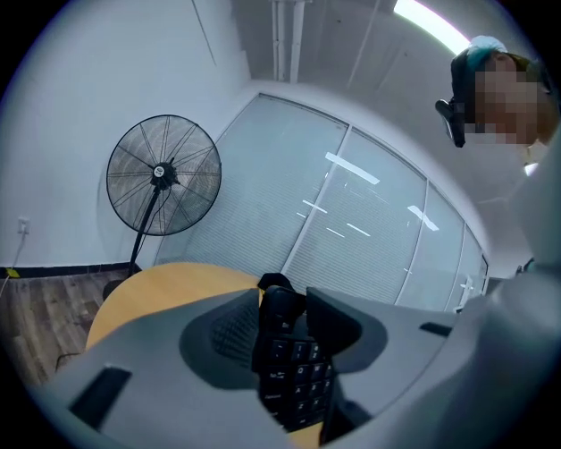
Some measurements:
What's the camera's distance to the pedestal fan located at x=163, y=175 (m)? 0.669 meters.
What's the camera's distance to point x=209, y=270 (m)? 0.603 meters.
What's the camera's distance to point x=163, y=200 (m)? 0.745 meters.
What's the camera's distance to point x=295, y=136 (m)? 1.088 meters.
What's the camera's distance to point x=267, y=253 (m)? 0.968 meters.
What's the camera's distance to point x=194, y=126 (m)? 0.674 meters.
